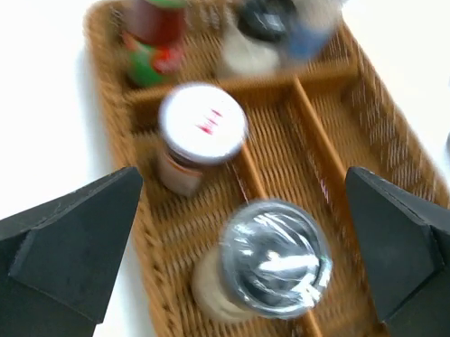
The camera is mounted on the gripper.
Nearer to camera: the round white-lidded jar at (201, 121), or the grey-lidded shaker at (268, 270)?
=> grey-lidded shaker
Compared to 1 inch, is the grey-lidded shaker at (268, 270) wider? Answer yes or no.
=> Yes.
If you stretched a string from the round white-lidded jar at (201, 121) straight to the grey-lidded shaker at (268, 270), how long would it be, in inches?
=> 4.8
